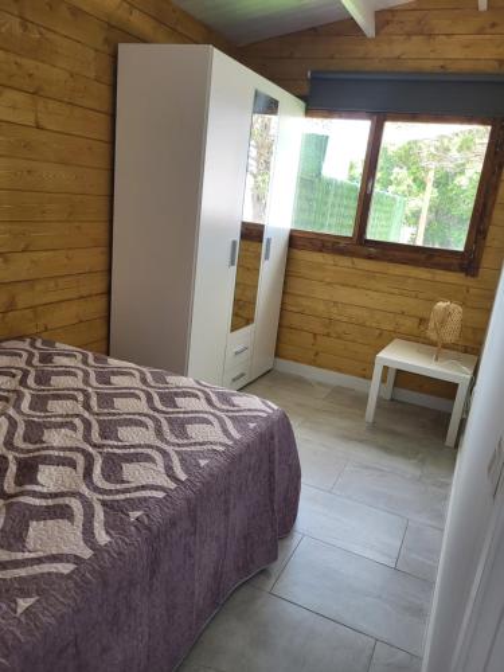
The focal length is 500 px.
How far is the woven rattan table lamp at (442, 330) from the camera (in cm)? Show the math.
Endpoints: (449, 300), (437, 359)
Actual span ≈ 37.4 cm
Span in pixels = √((449 - 437)² + (359 - 300)²) = 60 px
Depth = focal length · actual span / span in pixels = 500 · 37.4 / 60 = 311.7 cm
